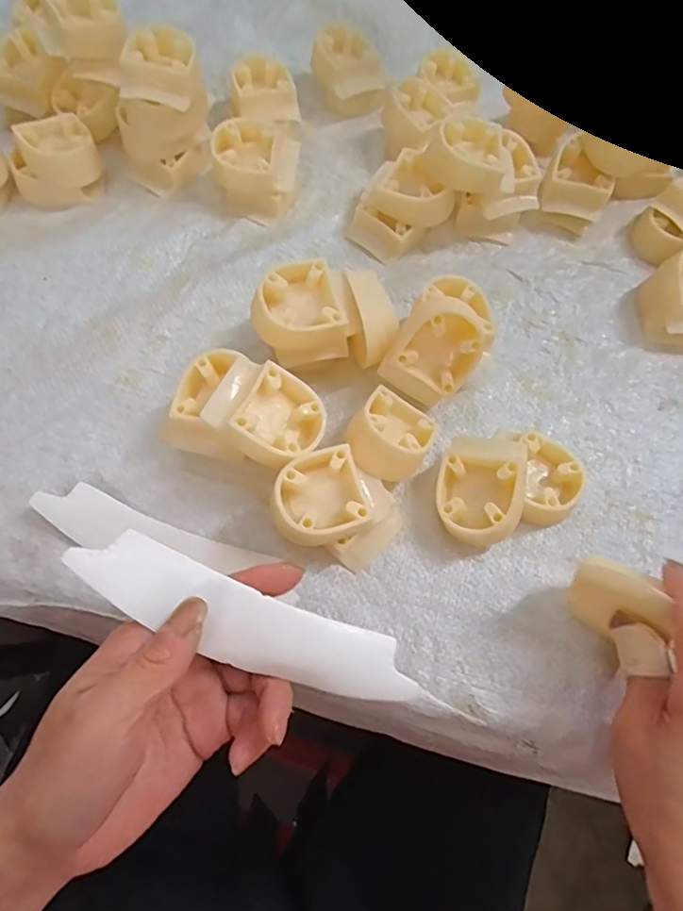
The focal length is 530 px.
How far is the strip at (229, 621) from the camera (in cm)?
22.6
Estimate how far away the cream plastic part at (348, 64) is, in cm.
43.7
